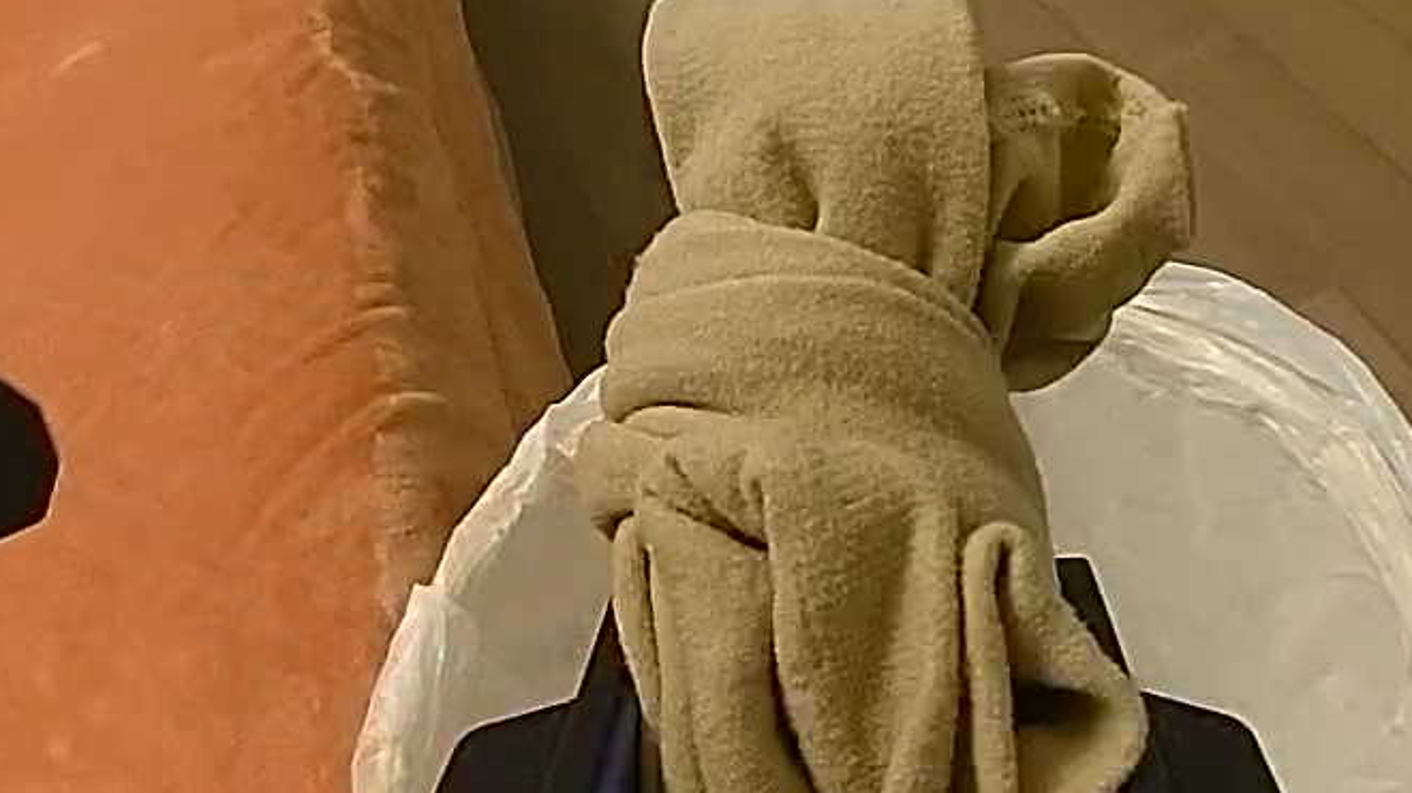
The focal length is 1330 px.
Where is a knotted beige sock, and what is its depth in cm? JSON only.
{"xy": [848, 558], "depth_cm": 9.2}
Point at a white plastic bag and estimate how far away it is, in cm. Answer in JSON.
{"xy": [1297, 520], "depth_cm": 32.8}
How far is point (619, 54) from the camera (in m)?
1.418
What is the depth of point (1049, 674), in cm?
9.1
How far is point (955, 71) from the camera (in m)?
0.111
